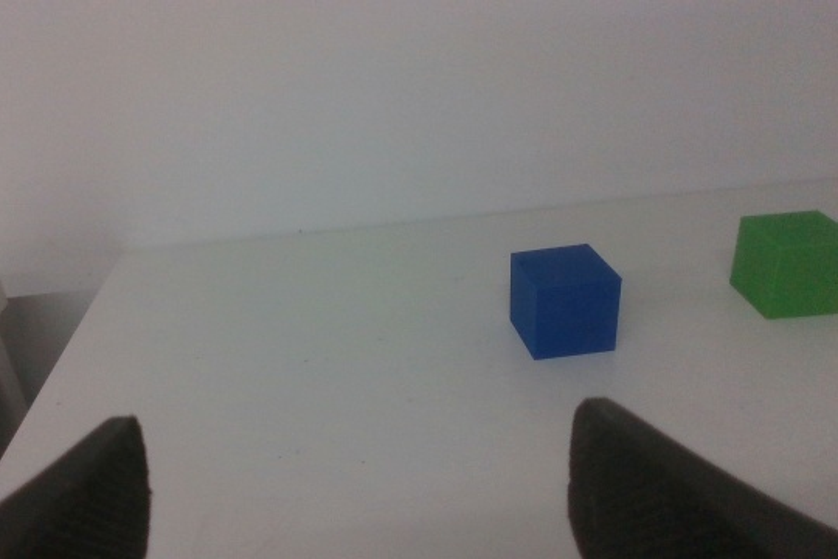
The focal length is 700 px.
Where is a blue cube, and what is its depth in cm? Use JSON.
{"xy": [564, 280], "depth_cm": 42.2}
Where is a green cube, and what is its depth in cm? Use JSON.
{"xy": [784, 269], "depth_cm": 44.2}
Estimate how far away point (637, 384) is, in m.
0.409
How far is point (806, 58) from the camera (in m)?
0.586
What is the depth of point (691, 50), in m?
0.583
